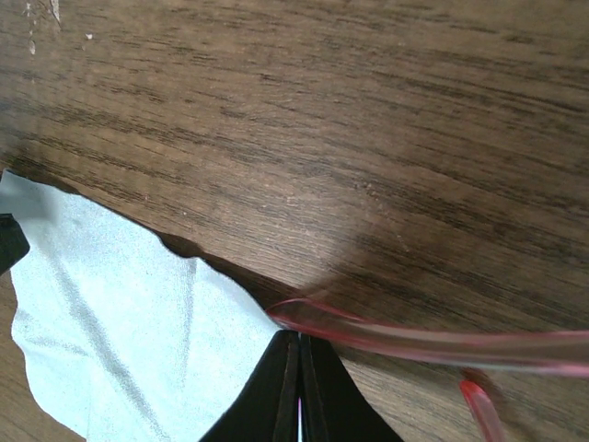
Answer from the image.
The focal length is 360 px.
What is the Euclidean distance between point (x=588, y=113) and point (x=225, y=50)?
a: 73mm b: 154mm c: 16mm d: 34mm
a: 73mm

What's the distance from my viewpoint to point (x=262, y=14)?
a: 145mm b: 275mm c: 76mm d: 523mm
c: 76mm

Checking: how far is point (x=225, y=50) from my camera right now?
a: 24mm b: 152mm c: 82mm d: 44mm
c: 82mm

